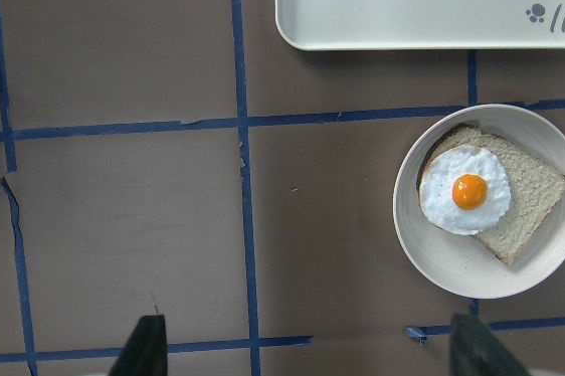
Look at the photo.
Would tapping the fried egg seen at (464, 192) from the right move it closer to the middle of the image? yes
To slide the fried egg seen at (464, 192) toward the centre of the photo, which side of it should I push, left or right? right
